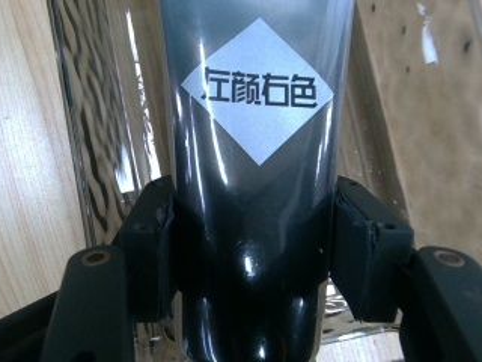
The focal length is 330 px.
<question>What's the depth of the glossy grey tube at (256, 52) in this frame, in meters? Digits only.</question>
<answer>0.072</answer>
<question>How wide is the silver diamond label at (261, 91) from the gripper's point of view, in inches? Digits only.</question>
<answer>1.0</answer>
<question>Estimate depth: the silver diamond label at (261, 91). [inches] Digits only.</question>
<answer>2.8</answer>
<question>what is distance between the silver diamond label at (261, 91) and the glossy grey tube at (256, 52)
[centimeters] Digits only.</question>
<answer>0.9</answer>
